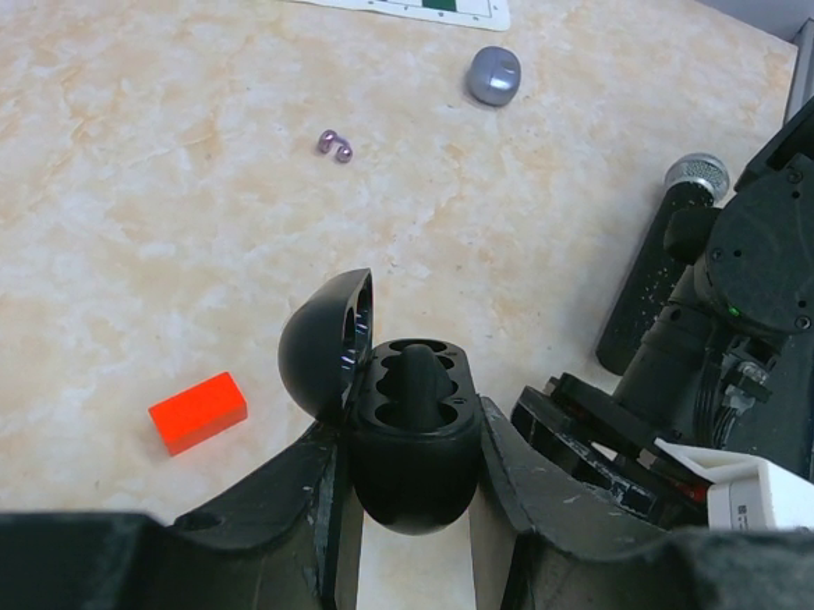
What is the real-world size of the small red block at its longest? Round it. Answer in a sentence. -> In real life, the small red block is about 5 centimetres long.
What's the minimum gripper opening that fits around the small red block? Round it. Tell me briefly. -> The small red block is approximately 3 centimetres in width.
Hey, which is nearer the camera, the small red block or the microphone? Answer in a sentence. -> In the depth comparison of the small red block and the microphone, the closer one is the small red block.
